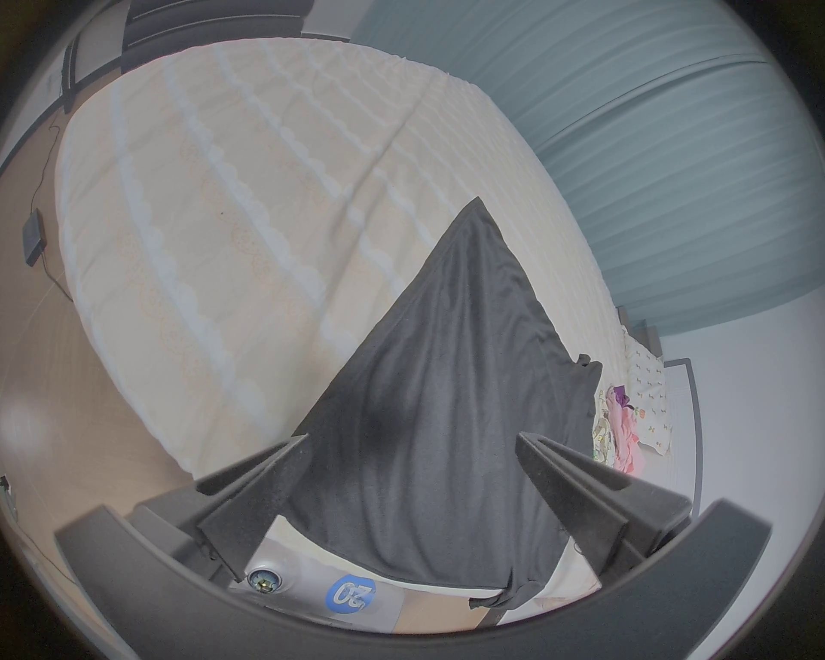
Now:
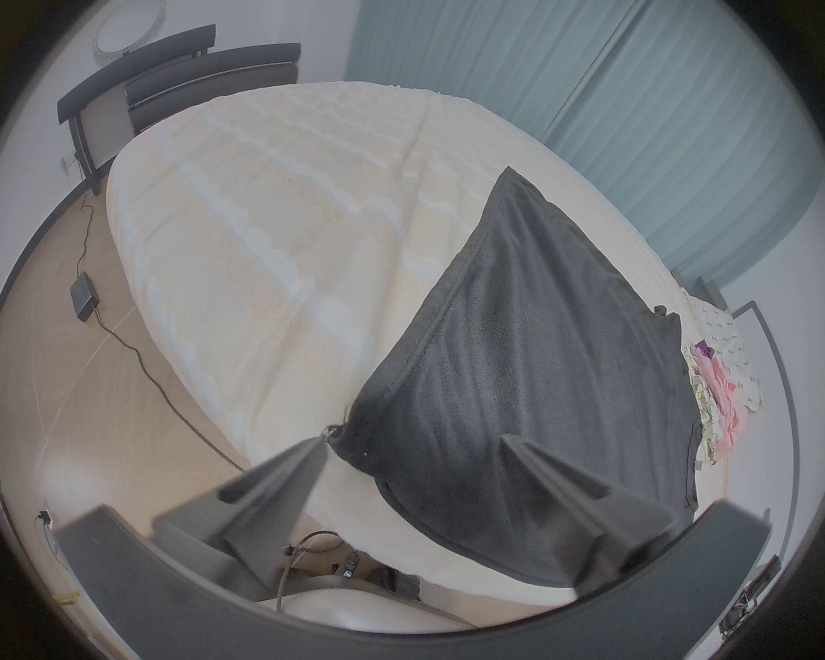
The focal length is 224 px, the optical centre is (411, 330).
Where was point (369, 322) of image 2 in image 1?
[284, 397]
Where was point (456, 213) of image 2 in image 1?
[394, 266]
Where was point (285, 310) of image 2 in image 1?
[216, 383]
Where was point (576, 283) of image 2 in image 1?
[494, 345]
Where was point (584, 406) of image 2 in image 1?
[457, 461]
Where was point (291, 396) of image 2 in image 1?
[226, 451]
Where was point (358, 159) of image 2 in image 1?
[308, 178]
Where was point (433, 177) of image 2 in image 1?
[386, 210]
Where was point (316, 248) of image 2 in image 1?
[243, 314]
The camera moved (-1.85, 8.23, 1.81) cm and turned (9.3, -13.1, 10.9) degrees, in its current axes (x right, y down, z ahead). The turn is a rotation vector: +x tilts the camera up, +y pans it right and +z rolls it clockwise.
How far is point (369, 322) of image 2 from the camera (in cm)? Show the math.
In image 1: (284, 397)
Lens distortion: too large to triangulate
Estimated depth ≈ 11.8 cm
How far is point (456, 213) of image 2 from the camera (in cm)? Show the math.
In image 1: (394, 266)
Lens distortion: too large to triangulate
Estimated depth ≈ 19.3 cm
